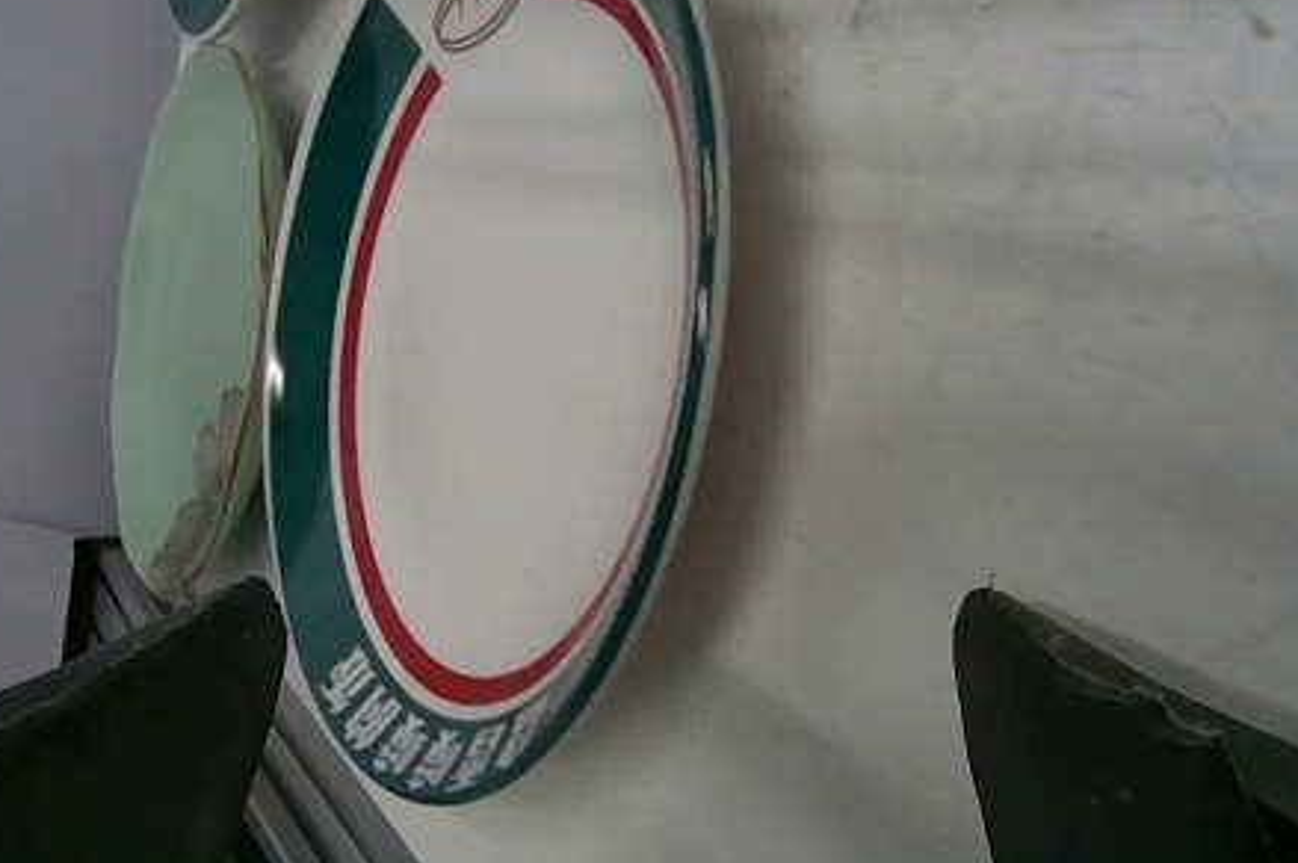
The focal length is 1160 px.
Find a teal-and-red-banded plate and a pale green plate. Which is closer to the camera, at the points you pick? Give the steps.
Teal-and-red-banded plate: at (504, 243), depth: about 25.9 cm
Pale green plate: at (208, 199), depth: about 43.0 cm
Depths: 25.9 < 43.0
Closer to the camera: teal-and-red-banded plate
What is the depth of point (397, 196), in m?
0.301
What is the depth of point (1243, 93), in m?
0.132
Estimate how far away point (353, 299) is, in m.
0.315
